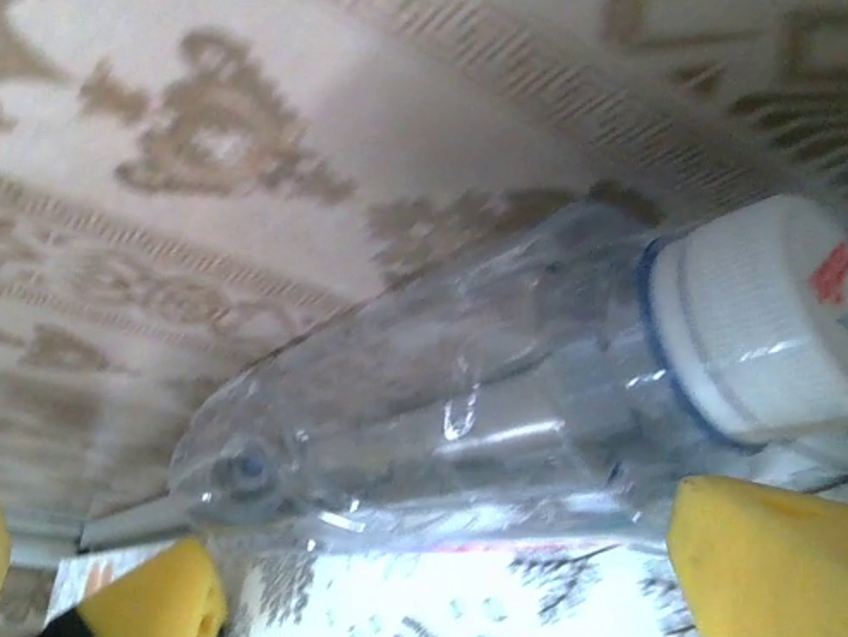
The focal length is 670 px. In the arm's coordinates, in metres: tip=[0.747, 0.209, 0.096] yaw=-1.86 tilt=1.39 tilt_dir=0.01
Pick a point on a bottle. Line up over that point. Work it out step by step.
Bottle: at (536, 390)
Spot straight below the gripper: (663, 589)
Offset right in the picture ≈ 0.020 m (measured in the arm's xy plane; from this camera angle, the point appears left of the landing spot)
Offset up in the picture ≈ 0.015 m
Picture right, in the arm's axes = (cos(yaw), sin(yaw)) = (cos(-1.86), sin(-1.86)) = (-0.285, -0.958)
Picture up, in the arm's axes = (-sin(yaw), cos(yaw)) = (0.958, -0.285)
Move = offset right * picture right + offset up * picture up = 0.020 * (-0.285, -0.958) + 0.015 * (0.958, -0.285) = (0.009, -0.023) m
Goal = tip + move = (0.747, 0.209) + (0.009, -0.023) = (0.756, 0.186) m
Distance to move = sqrt(0.009^2 + (-0.023)^2) = 0.025 m
Already lined up (within 0.02 m)? 0.025 >= 0.02, so no
